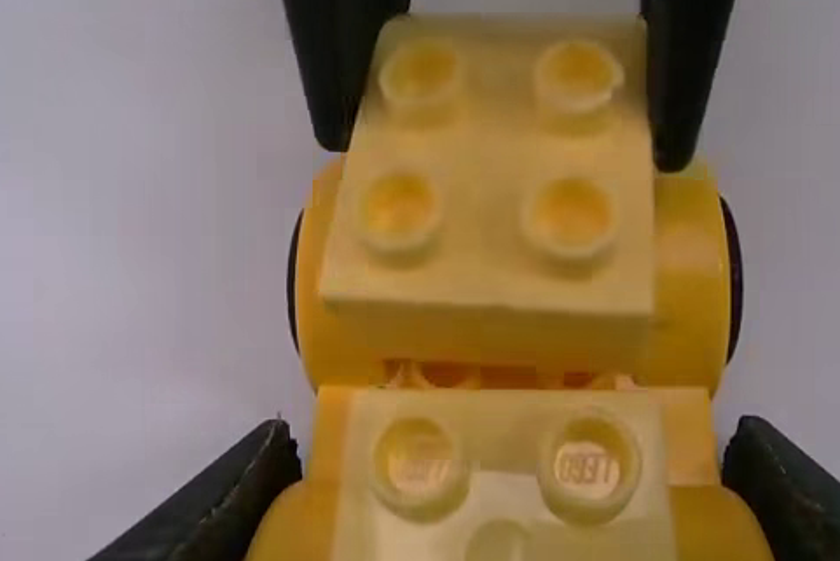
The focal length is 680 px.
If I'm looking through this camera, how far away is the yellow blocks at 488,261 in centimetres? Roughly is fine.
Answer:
Around 6cm
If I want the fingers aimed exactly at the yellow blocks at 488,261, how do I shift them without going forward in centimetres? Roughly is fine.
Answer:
Left by 0cm, then up by 4cm
